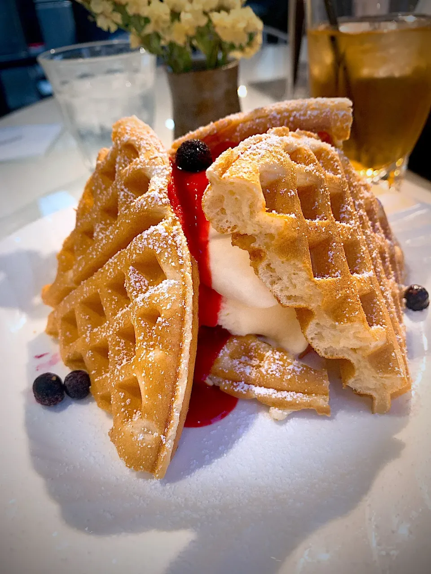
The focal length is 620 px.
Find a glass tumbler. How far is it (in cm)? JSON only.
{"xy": [100, 89], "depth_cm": 39.0}
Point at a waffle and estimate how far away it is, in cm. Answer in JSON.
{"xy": [130, 299], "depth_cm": 21.4}
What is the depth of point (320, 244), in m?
0.21
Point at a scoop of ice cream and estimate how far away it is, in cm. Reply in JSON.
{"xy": [264, 324], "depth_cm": 23.2}
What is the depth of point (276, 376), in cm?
22.0
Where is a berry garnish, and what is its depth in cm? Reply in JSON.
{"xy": [194, 156], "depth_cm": 22.0}
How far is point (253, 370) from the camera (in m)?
0.22
